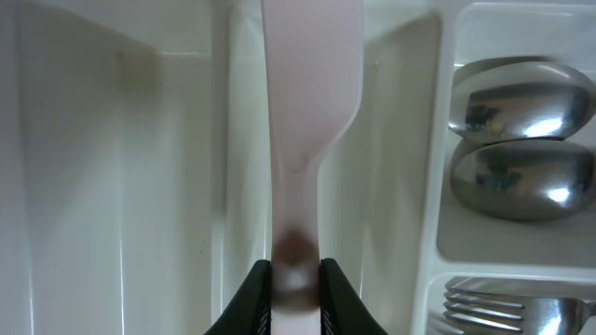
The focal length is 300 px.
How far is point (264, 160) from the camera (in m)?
0.161
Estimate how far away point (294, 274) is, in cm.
8.7
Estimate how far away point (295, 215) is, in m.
0.083
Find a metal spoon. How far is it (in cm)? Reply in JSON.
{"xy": [528, 99], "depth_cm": 14.4}
